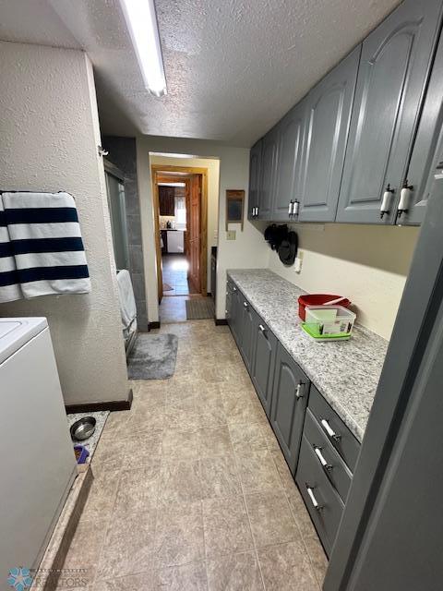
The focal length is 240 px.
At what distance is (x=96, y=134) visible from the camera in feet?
4.52

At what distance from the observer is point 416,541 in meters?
0.52

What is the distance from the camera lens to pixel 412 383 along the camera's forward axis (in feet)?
1.74

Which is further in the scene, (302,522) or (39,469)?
(302,522)

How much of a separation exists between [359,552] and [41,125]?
2.26m

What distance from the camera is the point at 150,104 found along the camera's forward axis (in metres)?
1.72

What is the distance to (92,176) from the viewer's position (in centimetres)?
140

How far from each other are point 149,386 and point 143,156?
240 centimetres

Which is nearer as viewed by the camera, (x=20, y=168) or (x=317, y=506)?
(x=317, y=506)

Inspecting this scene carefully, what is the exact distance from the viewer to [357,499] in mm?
686

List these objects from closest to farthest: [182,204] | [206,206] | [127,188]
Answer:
[127,188], [206,206], [182,204]

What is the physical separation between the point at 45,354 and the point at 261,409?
157cm

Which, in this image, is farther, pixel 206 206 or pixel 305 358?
pixel 206 206

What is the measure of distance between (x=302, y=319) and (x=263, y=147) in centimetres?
178

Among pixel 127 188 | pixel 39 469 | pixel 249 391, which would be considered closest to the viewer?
pixel 39 469

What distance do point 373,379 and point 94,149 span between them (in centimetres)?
187

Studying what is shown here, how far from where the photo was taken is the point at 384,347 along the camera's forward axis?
1265mm

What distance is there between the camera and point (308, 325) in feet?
4.65

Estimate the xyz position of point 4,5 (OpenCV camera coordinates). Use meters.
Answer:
(-0.86, -1.15, 0.94)

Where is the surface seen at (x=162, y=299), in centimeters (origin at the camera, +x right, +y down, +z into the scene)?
(-107, 8, 434)

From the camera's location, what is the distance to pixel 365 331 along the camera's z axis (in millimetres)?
1438

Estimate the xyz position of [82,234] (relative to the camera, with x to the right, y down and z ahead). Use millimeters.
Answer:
(-866, -383, 1479)

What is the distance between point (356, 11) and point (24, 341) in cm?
181
